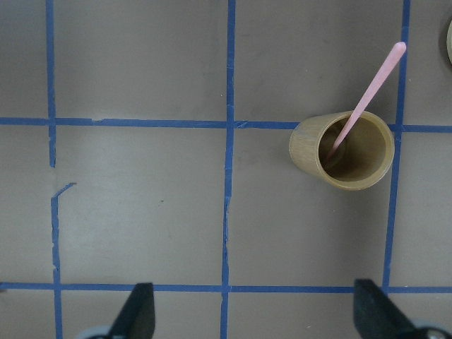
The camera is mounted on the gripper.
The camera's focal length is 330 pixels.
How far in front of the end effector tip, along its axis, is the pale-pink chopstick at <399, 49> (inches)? Looks like 3.9 in.
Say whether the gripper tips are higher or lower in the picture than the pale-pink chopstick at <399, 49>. In the picture, the gripper tips appear lower than the pale-pink chopstick at <399, 49>.
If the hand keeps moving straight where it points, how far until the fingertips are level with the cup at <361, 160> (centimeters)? I'd say 24.1 cm.
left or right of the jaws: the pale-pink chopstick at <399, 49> Right!
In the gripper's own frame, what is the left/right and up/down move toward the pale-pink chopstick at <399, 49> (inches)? Shift 4.5 in to the right and 5.4 in up.
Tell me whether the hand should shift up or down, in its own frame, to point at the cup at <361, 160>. In the gripper frame, the vertical direction toward the cup at <361, 160> is up.
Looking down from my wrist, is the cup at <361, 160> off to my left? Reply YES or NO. NO
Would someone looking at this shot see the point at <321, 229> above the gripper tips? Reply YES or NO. YES.
